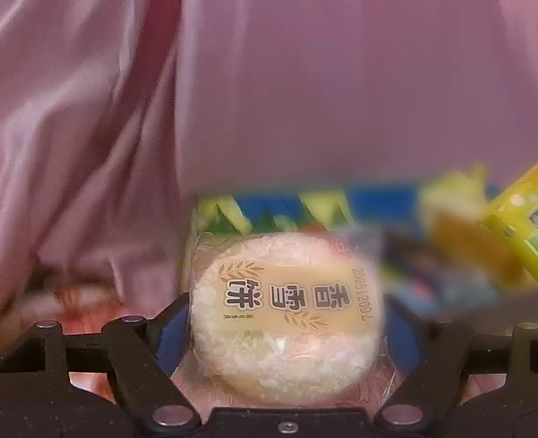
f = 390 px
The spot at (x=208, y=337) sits 4.8 in from the camera.
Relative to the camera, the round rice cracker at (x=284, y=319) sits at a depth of 4.8 in.
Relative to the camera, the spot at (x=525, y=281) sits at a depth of 8.7 in.
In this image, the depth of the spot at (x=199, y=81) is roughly 13.9 in.
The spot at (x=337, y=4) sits 14.0 in from the camera.
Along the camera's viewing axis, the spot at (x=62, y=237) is 10.5 in out.
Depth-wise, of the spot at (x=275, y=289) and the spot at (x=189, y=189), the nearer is the spot at (x=275, y=289).
